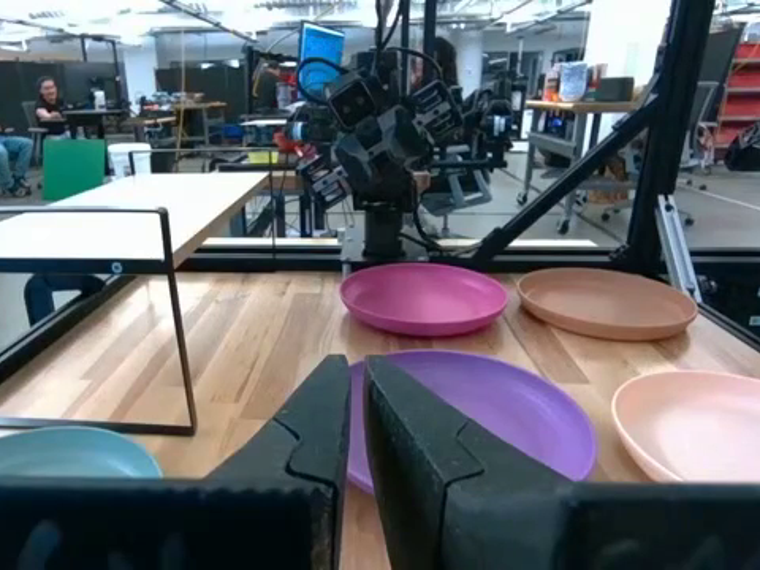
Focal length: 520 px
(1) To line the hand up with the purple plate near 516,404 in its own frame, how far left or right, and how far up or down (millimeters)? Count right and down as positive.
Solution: (155, 175)
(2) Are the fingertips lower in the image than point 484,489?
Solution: no
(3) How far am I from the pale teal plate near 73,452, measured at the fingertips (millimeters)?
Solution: 338
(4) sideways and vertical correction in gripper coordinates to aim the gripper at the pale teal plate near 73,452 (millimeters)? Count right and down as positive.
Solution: (-187, 184)
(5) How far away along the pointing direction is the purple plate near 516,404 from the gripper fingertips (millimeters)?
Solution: 264
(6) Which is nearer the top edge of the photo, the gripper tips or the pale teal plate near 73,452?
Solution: the gripper tips
